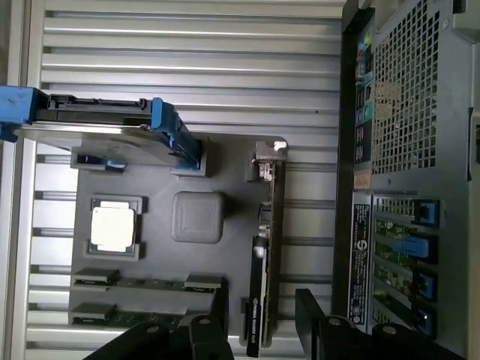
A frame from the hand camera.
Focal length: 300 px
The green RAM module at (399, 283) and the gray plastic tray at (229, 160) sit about 202 mm from each other.
